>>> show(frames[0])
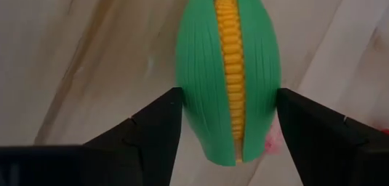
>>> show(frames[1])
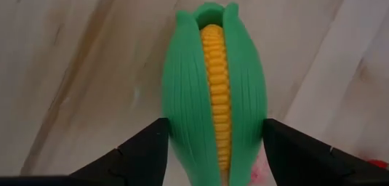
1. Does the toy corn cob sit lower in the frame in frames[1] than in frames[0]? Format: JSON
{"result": "yes"}
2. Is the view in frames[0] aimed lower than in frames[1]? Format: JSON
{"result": "yes"}
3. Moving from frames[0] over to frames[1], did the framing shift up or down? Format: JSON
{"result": "up"}
